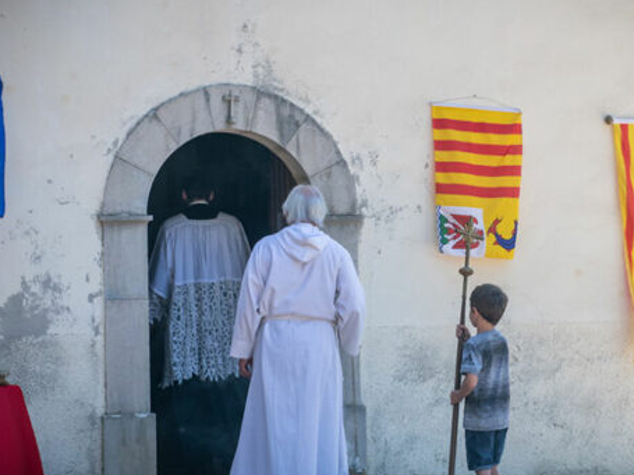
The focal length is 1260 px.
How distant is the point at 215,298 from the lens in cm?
861

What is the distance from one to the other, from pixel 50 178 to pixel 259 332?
1967 millimetres

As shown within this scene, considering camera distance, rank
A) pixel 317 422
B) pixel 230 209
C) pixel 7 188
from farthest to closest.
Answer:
pixel 230 209, pixel 7 188, pixel 317 422

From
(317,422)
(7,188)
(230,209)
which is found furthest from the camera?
(230,209)

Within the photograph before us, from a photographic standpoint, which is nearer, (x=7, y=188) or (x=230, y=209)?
(x=7, y=188)

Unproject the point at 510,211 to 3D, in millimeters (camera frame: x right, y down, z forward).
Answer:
(1338, -183, 8667)

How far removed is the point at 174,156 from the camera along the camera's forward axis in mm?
9349

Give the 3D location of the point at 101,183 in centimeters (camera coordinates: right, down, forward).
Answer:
(-136, -34, 804)

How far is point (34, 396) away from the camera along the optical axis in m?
7.86

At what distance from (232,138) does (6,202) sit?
1953 millimetres

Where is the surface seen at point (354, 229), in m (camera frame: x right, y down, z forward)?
(0.25, -0.06, 8.43)

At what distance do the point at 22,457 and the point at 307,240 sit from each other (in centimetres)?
187

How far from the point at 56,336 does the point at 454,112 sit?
9.95ft

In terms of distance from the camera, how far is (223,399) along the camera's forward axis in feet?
29.3

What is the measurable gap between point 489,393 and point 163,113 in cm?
303

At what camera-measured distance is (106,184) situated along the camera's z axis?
8034 millimetres

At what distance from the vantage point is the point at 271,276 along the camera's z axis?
22.2ft

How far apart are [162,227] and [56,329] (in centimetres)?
116

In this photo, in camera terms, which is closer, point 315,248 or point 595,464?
point 315,248

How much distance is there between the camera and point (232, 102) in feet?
27.0

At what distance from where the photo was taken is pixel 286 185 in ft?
28.7

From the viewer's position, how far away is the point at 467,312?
9.08 m

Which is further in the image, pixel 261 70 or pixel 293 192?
pixel 261 70
